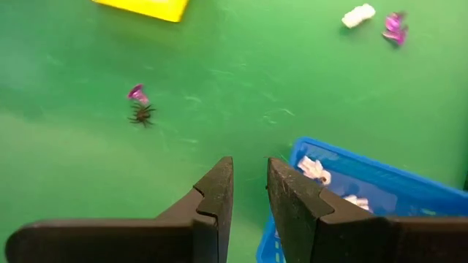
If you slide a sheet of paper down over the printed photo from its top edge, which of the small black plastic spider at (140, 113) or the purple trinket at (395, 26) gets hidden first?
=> the purple trinket
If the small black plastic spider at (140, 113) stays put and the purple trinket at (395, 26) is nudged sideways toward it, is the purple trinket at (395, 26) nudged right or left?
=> left
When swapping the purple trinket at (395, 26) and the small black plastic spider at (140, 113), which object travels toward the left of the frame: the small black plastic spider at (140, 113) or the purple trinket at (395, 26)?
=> the purple trinket
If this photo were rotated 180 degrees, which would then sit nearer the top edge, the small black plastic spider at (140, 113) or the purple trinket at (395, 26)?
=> the small black plastic spider
